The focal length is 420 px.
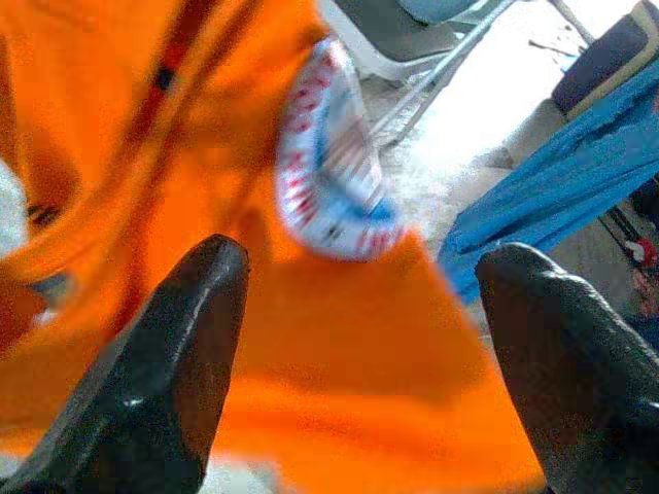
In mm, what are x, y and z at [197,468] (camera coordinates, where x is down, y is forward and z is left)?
(37, 69, 22)

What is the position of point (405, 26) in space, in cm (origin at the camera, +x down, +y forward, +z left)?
(-47.5, 90.8, -16.5)

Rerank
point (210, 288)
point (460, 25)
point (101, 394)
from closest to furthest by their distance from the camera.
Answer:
point (101, 394), point (210, 288), point (460, 25)

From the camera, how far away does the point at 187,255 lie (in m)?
0.09

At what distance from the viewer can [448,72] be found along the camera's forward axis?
972 mm

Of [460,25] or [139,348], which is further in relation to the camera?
[460,25]

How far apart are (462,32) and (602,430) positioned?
3.672 ft

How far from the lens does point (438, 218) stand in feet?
3.82

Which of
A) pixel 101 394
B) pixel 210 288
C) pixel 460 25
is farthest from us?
pixel 460 25

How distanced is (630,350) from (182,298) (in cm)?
7.0

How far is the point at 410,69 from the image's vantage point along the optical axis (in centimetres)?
87.7

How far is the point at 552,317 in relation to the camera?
7.2 cm

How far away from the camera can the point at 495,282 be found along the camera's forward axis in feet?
0.31

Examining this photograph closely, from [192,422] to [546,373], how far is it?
0.06 m

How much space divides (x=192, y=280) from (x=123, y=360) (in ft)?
0.06

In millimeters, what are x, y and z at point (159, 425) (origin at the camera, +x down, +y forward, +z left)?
(25, 58, 24)

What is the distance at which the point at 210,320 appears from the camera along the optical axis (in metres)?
0.07

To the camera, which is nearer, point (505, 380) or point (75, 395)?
point (75, 395)

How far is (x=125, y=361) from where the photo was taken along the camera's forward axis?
2.37 inches

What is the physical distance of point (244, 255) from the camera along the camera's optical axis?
0.339 ft

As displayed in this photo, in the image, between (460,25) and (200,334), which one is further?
(460,25)

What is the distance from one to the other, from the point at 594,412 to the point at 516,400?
0.083 feet
